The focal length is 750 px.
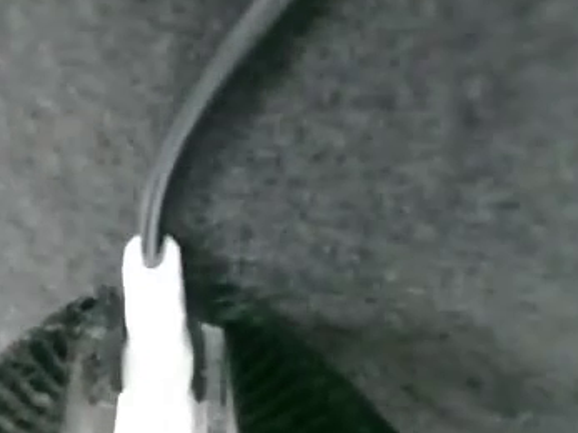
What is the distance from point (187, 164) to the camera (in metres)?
0.10

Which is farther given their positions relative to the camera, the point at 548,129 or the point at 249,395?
the point at 249,395

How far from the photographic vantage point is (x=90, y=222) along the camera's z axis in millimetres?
117

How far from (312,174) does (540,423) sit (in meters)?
0.05

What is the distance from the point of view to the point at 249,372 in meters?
0.11

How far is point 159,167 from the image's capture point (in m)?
0.10

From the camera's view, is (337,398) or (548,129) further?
(337,398)

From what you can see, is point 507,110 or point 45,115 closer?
point 507,110

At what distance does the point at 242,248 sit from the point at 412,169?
0.03 metres

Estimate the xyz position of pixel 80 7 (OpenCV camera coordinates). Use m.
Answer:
(-0.025, -0.025, 0.088)

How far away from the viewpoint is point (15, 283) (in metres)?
0.14

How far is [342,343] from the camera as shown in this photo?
4.61 inches

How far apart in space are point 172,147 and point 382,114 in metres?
0.03

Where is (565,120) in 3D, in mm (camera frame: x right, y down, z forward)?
(27, -9, 79)

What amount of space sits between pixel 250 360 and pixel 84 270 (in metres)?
0.04

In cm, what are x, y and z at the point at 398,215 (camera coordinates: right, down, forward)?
(1.3, 0.0, 9.4)

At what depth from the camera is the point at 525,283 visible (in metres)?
0.10

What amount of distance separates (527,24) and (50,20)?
0.179 feet

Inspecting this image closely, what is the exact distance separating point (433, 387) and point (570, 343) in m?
0.02

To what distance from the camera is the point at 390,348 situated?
11.3 cm

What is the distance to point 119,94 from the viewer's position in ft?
0.31
